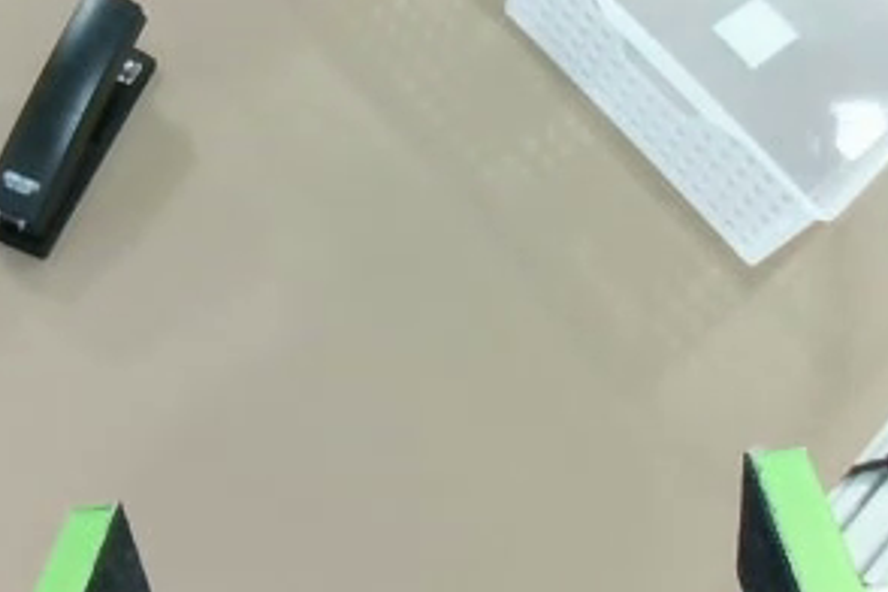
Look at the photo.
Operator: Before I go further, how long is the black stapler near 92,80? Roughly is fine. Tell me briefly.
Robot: 12cm or so.
